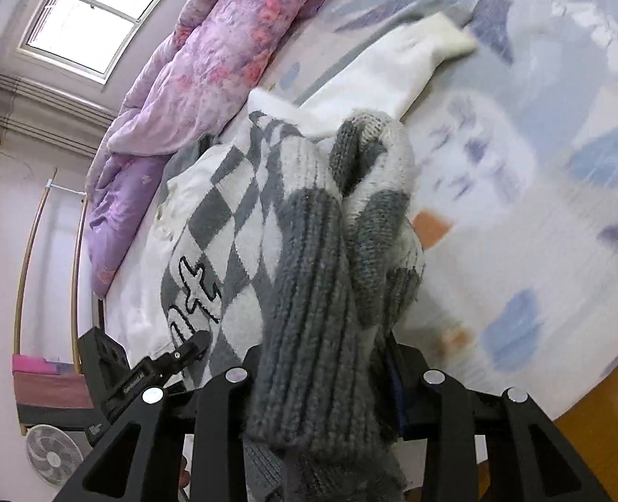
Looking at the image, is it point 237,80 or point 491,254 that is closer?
point 491,254

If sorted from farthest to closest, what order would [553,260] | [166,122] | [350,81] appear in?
[166,122]
[350,81]
[553,260]

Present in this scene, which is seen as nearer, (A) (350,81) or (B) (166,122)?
(A) (350,81)

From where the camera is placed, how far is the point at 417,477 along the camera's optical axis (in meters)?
0.217

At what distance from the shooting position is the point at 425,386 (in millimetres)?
69

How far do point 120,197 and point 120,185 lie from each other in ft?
0.250

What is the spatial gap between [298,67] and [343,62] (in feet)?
0.402

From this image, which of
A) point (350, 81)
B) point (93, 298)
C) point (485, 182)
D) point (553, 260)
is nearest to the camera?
point (553, 260)

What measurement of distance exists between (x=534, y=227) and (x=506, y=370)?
13.6 cm

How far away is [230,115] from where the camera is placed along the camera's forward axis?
1.845 feet

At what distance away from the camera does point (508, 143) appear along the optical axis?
0.719 ft

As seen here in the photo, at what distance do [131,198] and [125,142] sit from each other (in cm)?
18.6

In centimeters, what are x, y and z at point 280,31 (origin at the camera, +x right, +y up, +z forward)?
(-7.3, 48.3, 48.5)

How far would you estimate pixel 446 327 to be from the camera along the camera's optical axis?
0.240 metres

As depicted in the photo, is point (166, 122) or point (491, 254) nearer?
point (491, 254)

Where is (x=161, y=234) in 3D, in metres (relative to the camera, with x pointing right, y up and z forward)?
(-0.365, 0.041, 0.633)

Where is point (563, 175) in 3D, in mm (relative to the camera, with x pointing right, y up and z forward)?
(240, 73, 180)

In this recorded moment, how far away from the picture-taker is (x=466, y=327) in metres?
0.228

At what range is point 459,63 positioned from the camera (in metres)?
0.263

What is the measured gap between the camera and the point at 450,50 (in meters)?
0.258

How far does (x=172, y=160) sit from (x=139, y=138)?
177mm

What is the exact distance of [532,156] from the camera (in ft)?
0.663

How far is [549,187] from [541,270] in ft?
0.265
